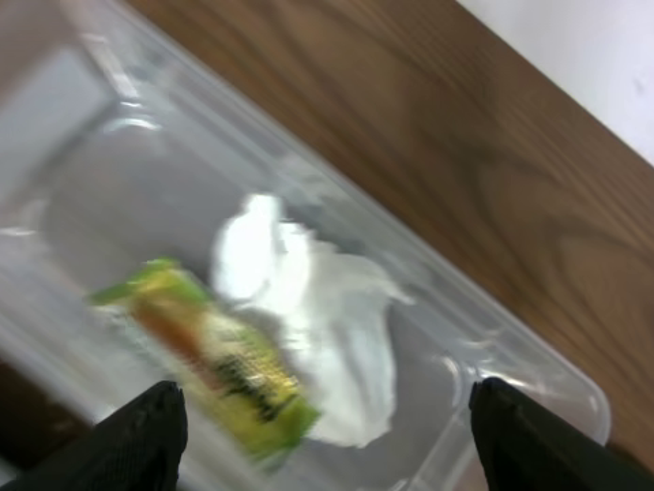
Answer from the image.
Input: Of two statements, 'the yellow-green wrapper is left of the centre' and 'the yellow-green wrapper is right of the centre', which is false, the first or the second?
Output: The second
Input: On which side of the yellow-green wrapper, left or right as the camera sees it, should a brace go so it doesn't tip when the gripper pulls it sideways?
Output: Right
